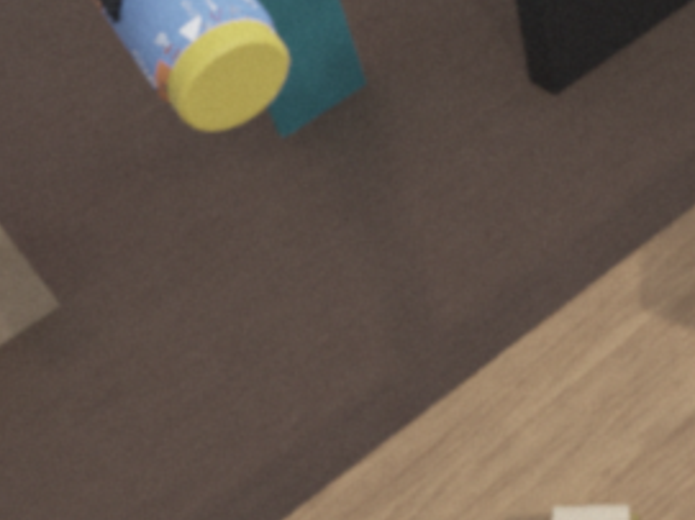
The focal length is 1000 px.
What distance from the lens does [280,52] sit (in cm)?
51.2

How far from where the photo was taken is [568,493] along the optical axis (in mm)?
628

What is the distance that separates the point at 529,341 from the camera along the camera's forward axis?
72.6 cm

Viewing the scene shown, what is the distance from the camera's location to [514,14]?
277.5 cm

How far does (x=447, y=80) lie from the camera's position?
2647mm

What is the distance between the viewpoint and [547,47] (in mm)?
2379

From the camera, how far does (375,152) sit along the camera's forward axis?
2.521 metres

